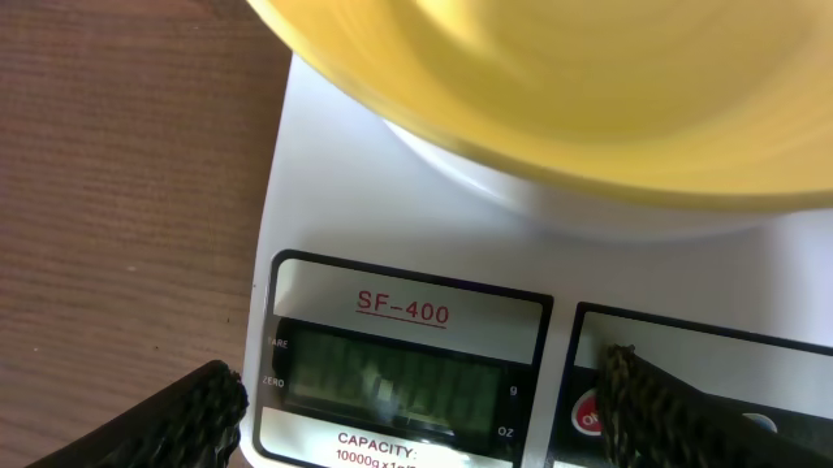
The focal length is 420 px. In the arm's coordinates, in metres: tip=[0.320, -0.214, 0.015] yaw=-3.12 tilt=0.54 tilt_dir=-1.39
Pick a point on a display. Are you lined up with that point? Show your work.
Display: at (391, 377)
Where the gripper would land: (419, 376)
Offset right in the image ≈ -0.007 m
Offset up in the image ≈ -0.001 m
Image right, in the arm's axes = (cos(yaw), sin(yaw)) = (cos(-3.12), sin(-3.12)) = (-1.000, -0.022)
Image up, in the arm's axes = (-sin(yaw), cos(yaw)) = (0.022, -1.000)
Move = offset right * image right + offset up * image up = -0.007 * (-1.000, -0.022) + (-0.001) * (0.022, -1.000) = (0.007, 0.001) m
Goal = tip + move = (0.320, -0.214) + (0.007, 0.001) = (0.327, -0.213) m
Length of the move = sqrt(0.007^2 + 0.001^2) = 0.007 m
Lined up (within 0.02 m)? 0.007 < 0.02, so yes
